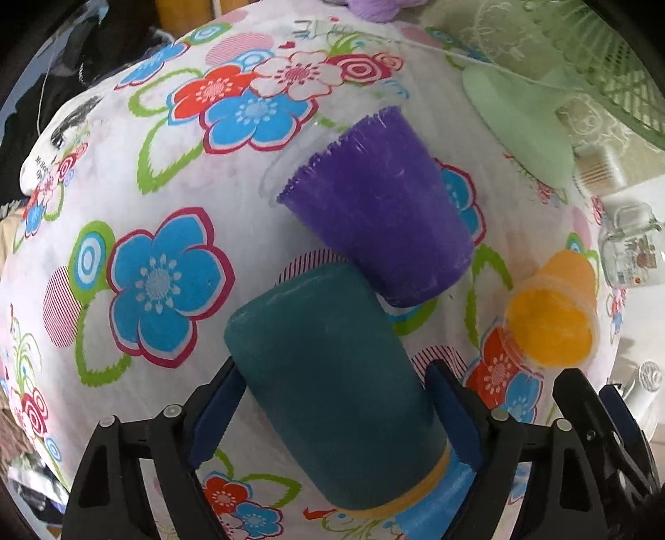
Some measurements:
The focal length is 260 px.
camera depth of point (347,485) (meters): 0.085
z offset point (538,285) from point (359,133) (meters): 0.059
which farther point (258,172) or point (463,146): point (463,146)
point (285,491) depth (from camera) (meters): 0.110
